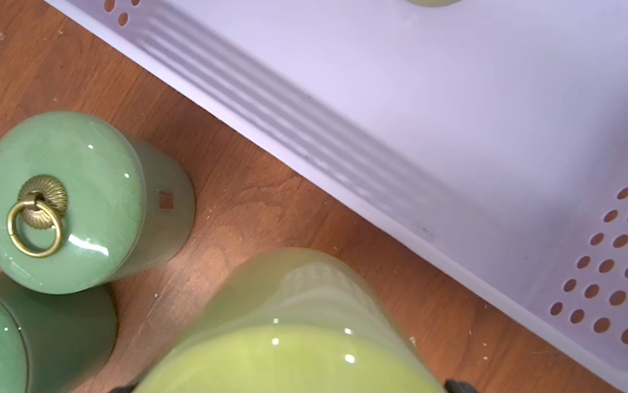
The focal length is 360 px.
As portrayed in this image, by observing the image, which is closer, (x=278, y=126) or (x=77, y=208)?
(x=77, y=208)

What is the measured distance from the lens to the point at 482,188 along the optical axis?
0.779ft

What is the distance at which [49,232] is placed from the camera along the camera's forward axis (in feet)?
0.466

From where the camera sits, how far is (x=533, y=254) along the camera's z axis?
0.235 metres

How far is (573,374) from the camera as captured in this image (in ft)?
0.757

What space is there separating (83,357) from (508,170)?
27.8 cm

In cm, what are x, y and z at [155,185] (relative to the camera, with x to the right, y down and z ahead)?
(-7.8, -0.5, 17.0)

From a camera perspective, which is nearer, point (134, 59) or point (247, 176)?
point (134, 59)

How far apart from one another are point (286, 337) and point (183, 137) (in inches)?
8.15

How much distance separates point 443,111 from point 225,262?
0.561ft

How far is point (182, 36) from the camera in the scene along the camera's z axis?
0.243 m

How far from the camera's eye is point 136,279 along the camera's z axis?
0.760 feet

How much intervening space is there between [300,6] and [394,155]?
0.373ft

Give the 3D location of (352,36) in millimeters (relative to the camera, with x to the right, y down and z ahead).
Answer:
(24, -100, 244)

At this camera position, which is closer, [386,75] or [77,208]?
[77,208]

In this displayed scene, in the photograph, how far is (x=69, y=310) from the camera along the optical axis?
0.610 feet

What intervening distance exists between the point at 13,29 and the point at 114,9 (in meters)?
0.095

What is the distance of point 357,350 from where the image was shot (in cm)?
6.0

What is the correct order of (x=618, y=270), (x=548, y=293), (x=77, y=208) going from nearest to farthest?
(x=77, y=208), (x=618, y=270), (x=548, y=293)

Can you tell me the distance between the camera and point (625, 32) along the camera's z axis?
244 mm

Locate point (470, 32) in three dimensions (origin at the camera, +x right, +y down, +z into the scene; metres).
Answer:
(0.102, -0.100, 0.245)

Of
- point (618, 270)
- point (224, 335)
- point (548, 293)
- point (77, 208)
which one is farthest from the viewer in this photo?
point (548, 293)

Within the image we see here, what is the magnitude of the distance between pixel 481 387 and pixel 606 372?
92mm
